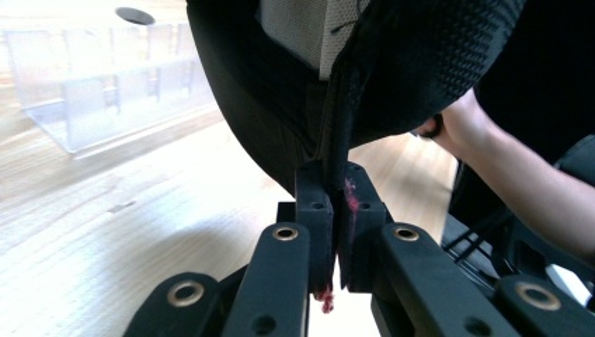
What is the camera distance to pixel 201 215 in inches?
10.06

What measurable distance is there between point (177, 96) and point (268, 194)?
13.5cm

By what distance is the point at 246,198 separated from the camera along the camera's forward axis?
28.7 centimetres

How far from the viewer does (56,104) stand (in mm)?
272

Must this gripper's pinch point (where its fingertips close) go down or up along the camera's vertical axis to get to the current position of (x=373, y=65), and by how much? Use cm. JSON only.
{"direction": "up", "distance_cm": 3.3}

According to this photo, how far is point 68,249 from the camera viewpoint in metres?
0.198

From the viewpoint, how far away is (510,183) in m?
0.355

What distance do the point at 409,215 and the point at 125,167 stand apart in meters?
0.308

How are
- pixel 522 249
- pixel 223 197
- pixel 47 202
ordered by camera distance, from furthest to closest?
1. pixel 522 249
2. pixel 223 197
3. pixel 47 202

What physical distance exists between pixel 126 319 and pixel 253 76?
0.166m

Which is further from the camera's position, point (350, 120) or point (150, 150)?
point (150, 150)

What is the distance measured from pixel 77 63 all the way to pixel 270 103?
9.41 inches

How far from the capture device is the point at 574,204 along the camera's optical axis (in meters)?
0.350

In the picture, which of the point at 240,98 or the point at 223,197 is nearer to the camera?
the point at 240,98

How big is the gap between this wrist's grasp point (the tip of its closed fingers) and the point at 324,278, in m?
0.038

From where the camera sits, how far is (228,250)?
243 millimetres

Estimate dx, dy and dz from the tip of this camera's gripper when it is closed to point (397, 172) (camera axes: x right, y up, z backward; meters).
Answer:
(0.132, 0.003, -0.316)

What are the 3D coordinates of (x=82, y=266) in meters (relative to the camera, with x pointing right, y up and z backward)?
(-0.139, -0.063, -0.195)

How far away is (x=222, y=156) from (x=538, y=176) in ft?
1.169

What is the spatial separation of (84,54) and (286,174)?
23.8 centimetres

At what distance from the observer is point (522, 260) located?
0.784 meters

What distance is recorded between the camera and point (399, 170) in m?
0.434

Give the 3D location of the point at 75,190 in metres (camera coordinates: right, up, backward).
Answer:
(-0.167, -0.016, -0.226)

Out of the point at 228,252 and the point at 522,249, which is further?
the point at 522,249

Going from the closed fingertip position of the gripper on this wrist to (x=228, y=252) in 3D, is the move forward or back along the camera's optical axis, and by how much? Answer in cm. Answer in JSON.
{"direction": "forward", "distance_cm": 12.9}

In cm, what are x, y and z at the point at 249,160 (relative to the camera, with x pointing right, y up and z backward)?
(-5.2, 0.9, -32.4)

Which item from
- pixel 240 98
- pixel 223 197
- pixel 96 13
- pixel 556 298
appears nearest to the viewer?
pixel 556 298
